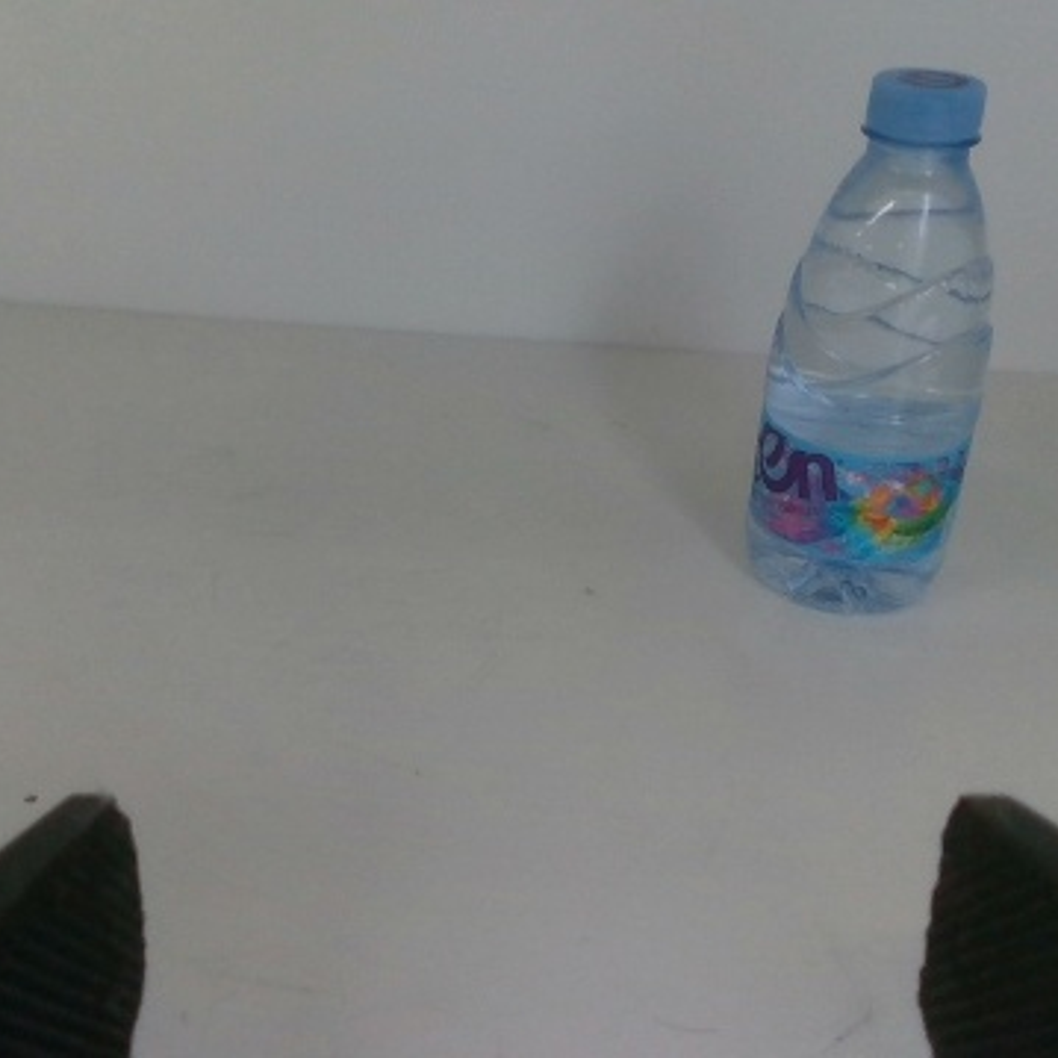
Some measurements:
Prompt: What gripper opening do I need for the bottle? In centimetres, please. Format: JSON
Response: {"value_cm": 6.0}

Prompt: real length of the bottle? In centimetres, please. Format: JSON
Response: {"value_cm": 16.6}

